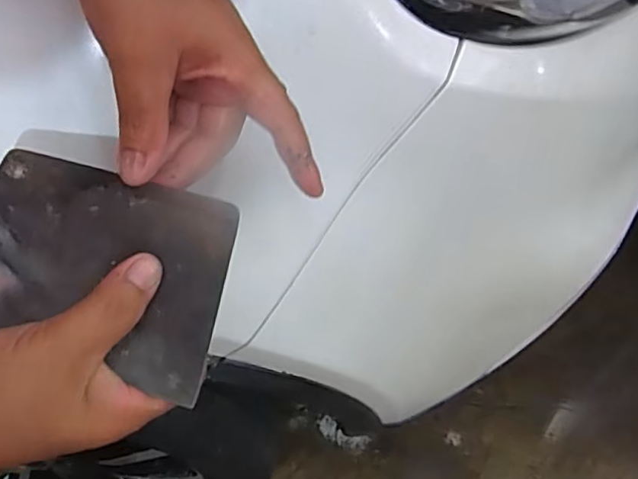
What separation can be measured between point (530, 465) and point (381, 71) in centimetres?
101.6

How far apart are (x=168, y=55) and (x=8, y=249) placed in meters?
0.126

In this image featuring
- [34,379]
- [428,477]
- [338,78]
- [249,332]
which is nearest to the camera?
[34,379]

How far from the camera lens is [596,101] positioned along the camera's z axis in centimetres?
48.8

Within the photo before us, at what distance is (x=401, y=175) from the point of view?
1.425 ft

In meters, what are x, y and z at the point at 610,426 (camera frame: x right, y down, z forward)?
(0.593, 0.382, 1.225)

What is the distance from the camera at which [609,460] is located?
119.5 cm

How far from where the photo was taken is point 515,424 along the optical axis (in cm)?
119.3

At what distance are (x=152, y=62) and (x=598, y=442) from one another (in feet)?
4.078

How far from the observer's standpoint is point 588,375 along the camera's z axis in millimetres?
1255

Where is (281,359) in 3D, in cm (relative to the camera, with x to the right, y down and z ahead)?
(-3.0, 9.5, 46.2)

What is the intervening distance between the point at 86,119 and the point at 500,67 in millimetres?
290

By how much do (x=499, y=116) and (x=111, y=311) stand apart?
0.319 metres

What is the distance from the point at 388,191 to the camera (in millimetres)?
436

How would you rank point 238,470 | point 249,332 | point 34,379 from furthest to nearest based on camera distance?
1. point 238,470
2. point 249,332
3. point 34,379

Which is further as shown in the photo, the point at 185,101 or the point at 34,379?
the point at 185,101

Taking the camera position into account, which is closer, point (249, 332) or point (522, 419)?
point (249, 332)

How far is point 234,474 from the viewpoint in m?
0.713

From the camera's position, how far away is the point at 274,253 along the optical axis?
405mm

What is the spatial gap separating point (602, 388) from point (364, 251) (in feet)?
3.348

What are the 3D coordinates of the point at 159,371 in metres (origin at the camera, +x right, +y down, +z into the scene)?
(-0.074, 0.061, 0.268)

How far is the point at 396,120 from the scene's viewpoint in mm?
407

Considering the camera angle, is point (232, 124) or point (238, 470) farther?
point (238, 470)
